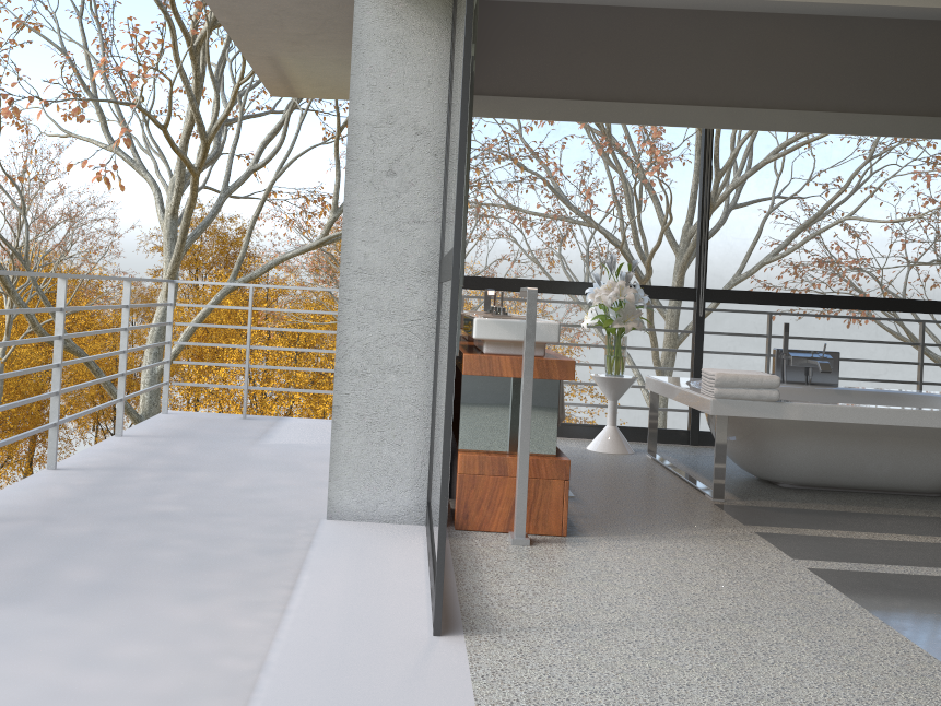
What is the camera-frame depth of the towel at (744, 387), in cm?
489.5
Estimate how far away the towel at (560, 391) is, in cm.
488.1
